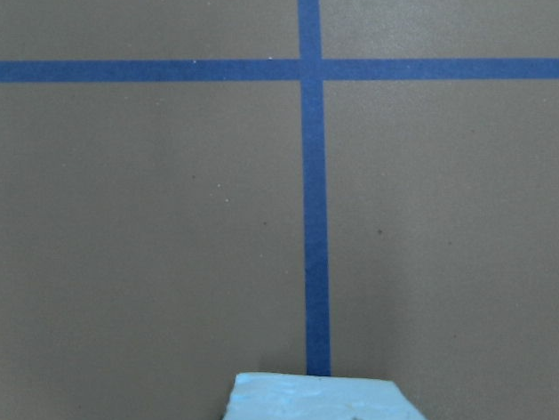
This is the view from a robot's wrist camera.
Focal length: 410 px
[request] Please determine how far apart the point at 150,337 and the point at 417,312 are. In centimetres, please. Leave out the unit.
[reply] 11.1
[request] Tell me the distance from the viewpoint to the point at 287,28. In centimetres, please. Leave out the unit.
[reply] 18.6
[request] distance camera the point at 150,337
In centimetres, please. Leave out the unit.
[reply] 16.8
[request] How far does the point at 446,212 sit from the point at 227,175? In centimetres, please. Leave out the unit.
[reply] 9.6
[request] depth from camera for the point at 214,100
In centimetres, please. Leave out the unit.
[reply] 18.1
[request] I need the actual distance from the point at 287,28 to the point at 236,337, not the on-screen one. In centimetres, please. Leave out the unit.
[reply] 13.8
[request] How much distance separates the camera from the point at 227,175? In centimetres, please. Leave out the unit.
[reply] 17.7
[request] camera to the point at 446,212 distance pls
In centimetres, please. Leave out the unit.
[reply] 17.7
